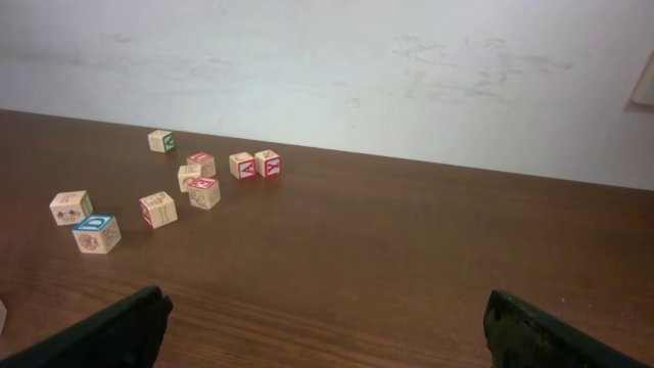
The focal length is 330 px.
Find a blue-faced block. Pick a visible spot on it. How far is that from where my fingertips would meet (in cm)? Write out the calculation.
Where the fingertips would meet: at (323, 304), depth ≈ 9.5 cm
Blue-faced block: at (96, 233), depth ≈ 34.4 cm
Forward = object depth - fingertip depth = 34.4 - 9.5 = 24.9 cm
Right of the fingertips ≈ -23.8 cm
Down from the fingertips ≈ 1.8 cm
Total distance = √(forward² + right² + down²) = √(24.9² + (-23.8)² + 1.8²) = 34.5 cm
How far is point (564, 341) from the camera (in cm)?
6.5
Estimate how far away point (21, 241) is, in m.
0.369
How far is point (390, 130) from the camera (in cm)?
60.3
